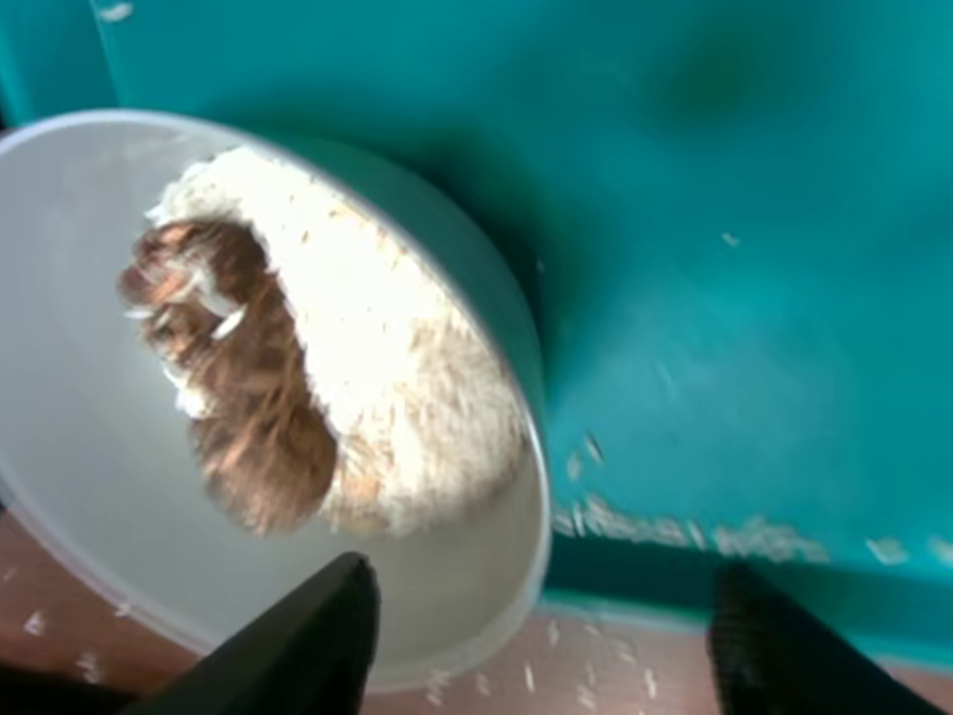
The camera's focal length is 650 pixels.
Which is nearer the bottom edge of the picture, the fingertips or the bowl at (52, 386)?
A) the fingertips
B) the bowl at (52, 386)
A)

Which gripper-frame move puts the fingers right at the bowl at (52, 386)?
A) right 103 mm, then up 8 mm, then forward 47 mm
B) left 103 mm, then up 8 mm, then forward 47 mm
B)

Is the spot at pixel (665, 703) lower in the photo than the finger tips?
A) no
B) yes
B)

